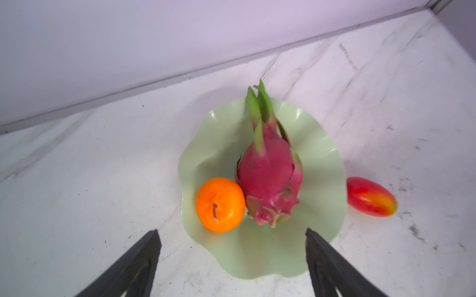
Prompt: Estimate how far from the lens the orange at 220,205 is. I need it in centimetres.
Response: It's 19.4 cm away.

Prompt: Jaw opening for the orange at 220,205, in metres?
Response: I'd put it at 0.060 m.

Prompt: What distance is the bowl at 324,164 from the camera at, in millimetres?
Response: Close to 246 mm.

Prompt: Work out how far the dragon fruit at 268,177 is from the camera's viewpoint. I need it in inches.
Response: 7.7 in or so.

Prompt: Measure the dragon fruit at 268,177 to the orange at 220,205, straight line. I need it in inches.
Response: 2.5 in

